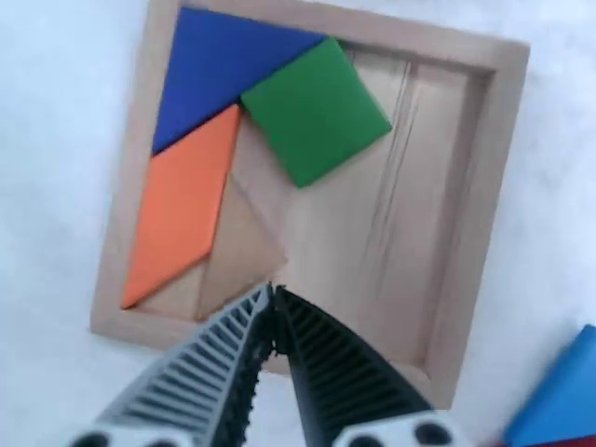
The big blue triangle lies at roughly 0.15 metres from the camera.
The z-distance from the camera to the green square is 0.15 metres.
The camera is separated from the square wooden tray by 0.15 metres.
